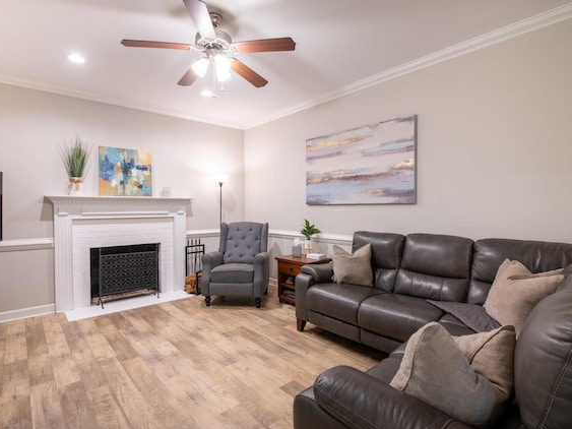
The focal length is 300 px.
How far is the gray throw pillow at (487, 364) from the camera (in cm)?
97.3
